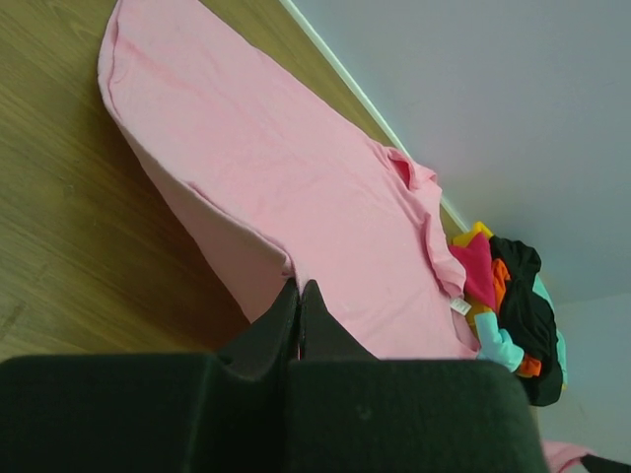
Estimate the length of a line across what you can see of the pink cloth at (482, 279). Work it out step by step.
Physical size ≈ 12.3 cm
Edges: (469, 244), (493, 310)
Size in the image = √((493 - 469)² + (310 - 244)²) = 70 px
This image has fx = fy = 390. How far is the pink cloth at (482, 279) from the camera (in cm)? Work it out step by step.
Depth = focal length × physical size / size in the image = 390 × 12.3 / 70 = 68.5 cm
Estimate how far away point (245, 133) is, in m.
0.42
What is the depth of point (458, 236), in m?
0.74
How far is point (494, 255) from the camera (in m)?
0.73
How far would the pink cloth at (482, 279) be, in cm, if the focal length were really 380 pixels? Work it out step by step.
Depth = focal length × physical size / size in the image = 380 × 12.3 / 70 = 66.8 cm
